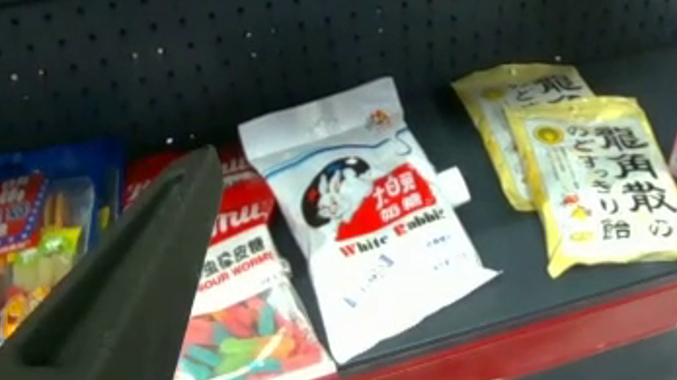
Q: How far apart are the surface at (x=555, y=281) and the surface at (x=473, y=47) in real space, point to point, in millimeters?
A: 269mm.
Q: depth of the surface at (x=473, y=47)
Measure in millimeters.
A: 639mm.
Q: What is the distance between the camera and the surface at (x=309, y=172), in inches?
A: 20.7in.
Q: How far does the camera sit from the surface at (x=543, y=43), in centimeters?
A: 65.4cm.
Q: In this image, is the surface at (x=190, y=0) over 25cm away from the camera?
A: Yes.
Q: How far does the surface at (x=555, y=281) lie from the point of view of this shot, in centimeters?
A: 48.2cm.
